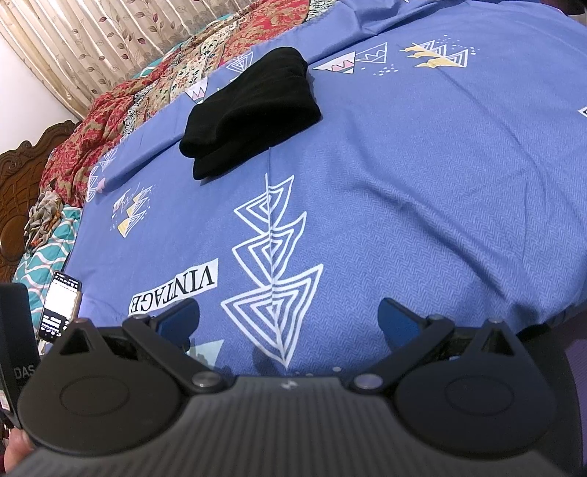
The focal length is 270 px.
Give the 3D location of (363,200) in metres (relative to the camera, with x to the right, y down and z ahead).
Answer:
(0.061, -0.028, 0.220)

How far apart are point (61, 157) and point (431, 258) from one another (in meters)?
1.370

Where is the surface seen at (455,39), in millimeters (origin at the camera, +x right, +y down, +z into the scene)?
(271, -317, 294)

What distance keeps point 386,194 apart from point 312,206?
0.238 ft

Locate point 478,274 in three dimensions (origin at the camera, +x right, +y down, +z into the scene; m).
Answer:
(0.121, 0.025, 0.142)

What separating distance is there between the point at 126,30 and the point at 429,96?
1537 mm

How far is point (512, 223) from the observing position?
0.467 feet

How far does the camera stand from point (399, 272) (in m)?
0.175

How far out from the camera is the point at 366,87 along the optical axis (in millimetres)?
327

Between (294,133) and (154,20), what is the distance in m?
1.322

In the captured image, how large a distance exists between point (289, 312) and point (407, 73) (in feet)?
1.108

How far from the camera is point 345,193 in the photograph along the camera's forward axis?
0.235 metres

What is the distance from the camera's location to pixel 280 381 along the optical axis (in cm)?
5.6

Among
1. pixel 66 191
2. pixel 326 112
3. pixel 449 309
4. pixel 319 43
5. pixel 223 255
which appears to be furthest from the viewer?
pixel 66 191

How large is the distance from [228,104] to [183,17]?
1.168 m

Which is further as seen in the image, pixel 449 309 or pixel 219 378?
pixel 449 309

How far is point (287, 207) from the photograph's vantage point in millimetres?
271

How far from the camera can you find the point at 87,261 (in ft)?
1.658

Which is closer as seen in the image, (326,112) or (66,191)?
(326,112)

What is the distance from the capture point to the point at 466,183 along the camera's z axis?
0.584 feet

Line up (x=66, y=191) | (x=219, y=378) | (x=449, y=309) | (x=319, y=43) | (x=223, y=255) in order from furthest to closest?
(x=66, y=191), (x=319, y=43), (x=223, y=255), (x=449, y=309), (x=219, y=378)

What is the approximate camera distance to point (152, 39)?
1.025 metres

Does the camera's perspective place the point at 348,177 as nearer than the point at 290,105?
Yes
